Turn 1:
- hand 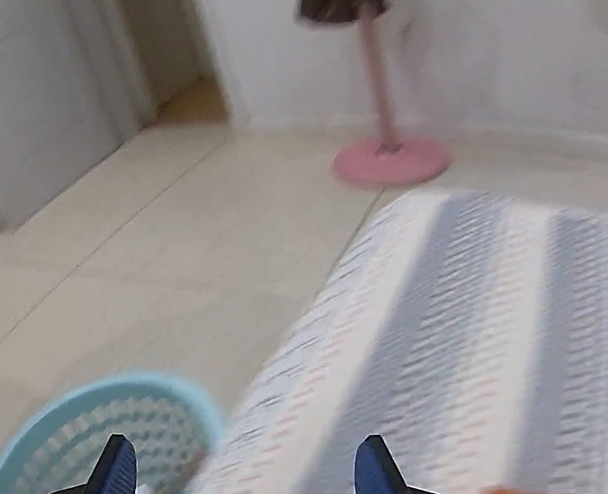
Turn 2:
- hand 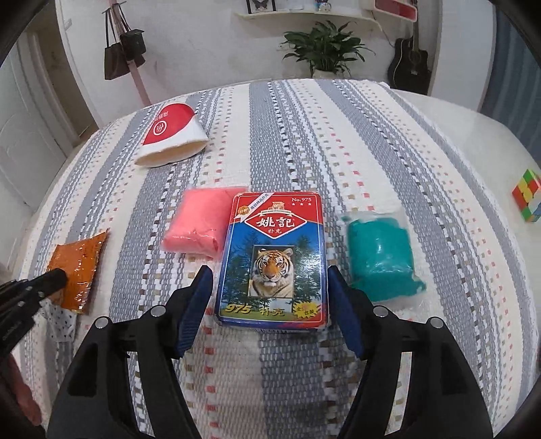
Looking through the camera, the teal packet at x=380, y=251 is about 0.10 m away.
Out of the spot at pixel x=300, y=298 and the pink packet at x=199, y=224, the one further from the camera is the pink packet at x=199, y=224.
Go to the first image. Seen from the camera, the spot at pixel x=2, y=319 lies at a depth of 1.27 m.
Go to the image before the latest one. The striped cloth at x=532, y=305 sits 0.38 m from the camera.
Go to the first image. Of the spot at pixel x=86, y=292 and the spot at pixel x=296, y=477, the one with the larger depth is the spot at pixel x=86, y=292.
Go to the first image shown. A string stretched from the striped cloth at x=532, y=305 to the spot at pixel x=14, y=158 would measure 2.04 m.
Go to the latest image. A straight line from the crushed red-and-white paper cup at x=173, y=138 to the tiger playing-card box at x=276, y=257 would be 0.18 m long.
